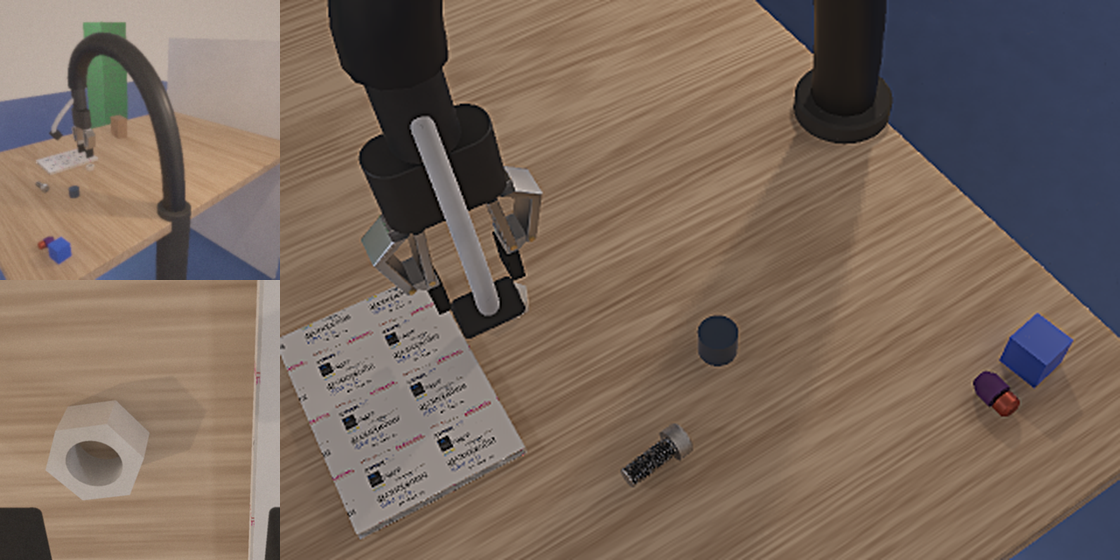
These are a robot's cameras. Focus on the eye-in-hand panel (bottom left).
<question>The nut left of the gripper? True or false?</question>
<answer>True.</answer>
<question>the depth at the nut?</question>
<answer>15.3 centimetres.</answer>
